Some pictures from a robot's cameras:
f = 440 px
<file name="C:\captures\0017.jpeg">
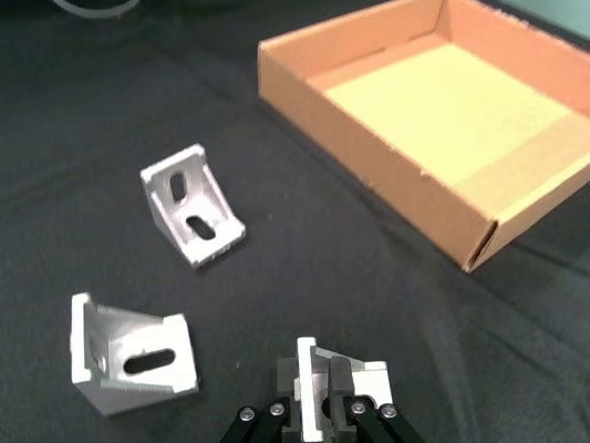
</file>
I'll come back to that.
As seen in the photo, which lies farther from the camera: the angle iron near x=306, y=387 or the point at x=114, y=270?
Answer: The point at x=114, y=270
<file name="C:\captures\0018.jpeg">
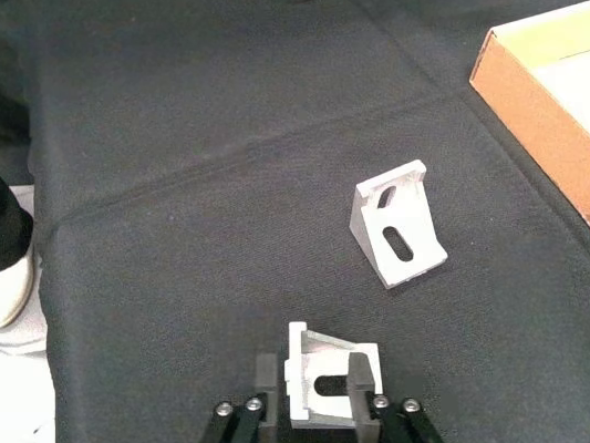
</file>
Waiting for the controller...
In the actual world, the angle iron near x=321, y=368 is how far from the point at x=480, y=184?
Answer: 0.140 metres
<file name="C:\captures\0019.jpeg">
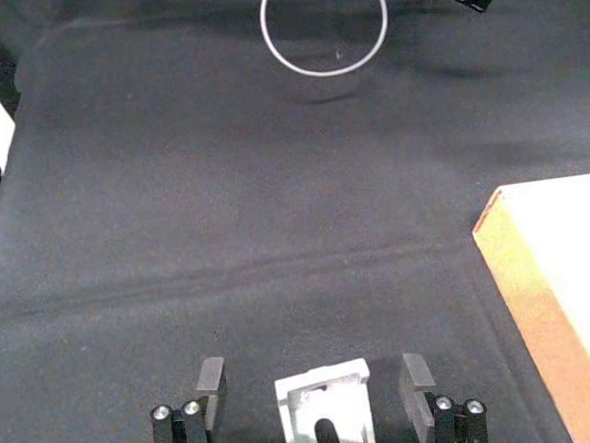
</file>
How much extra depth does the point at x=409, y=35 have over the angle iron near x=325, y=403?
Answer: 0.180 metres
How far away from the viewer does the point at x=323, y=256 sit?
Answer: 0.239 metres
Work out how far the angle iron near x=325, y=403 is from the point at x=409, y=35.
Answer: 0.304 metres
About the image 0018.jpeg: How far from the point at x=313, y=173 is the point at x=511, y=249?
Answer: 0.114 metres
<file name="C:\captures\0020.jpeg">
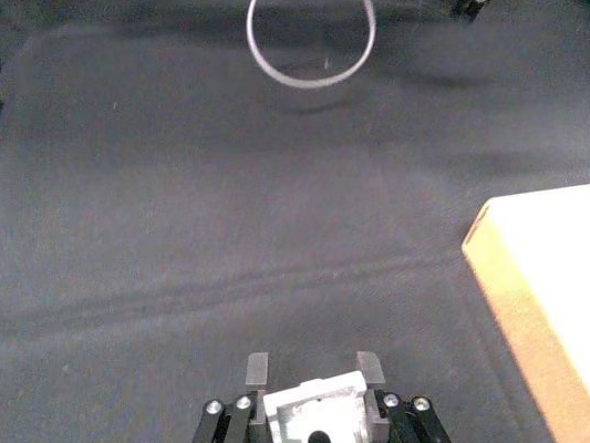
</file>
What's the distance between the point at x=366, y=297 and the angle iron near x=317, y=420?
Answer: 0.090 metres
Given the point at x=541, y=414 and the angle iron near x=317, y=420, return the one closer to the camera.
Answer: The angle iron near x=317, y=420
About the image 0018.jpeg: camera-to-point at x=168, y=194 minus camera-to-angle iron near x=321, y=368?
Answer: 0.056 metres
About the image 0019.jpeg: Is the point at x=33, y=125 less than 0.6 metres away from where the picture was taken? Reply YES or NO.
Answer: YES
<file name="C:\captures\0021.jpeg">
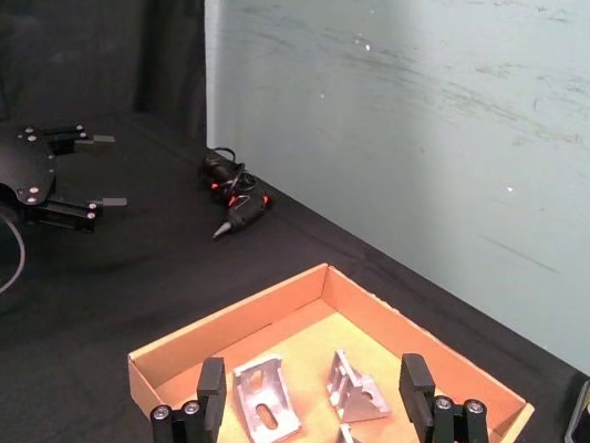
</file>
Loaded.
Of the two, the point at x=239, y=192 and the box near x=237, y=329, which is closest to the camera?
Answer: The box near x=237, y=329
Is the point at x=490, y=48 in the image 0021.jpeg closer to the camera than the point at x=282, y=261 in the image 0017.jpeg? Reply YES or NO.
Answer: NO
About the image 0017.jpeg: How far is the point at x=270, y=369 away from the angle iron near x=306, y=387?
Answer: 0.057 metres
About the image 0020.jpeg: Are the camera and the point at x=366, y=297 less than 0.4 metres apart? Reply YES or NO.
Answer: YES
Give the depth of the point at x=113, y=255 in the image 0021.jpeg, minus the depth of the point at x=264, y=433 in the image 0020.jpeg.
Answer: 0.300 metres
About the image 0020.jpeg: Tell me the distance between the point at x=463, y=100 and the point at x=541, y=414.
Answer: 0.217 metres
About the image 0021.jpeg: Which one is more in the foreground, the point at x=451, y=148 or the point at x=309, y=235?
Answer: The point at x=309, y=235
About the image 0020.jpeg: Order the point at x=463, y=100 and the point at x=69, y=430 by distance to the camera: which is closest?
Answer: The point at x=69, y=430
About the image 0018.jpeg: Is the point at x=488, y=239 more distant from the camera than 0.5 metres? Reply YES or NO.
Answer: NO
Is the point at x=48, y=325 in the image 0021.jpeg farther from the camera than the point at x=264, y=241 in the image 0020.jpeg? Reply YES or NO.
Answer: YES
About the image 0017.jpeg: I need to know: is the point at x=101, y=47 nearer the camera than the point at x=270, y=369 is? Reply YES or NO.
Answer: NO
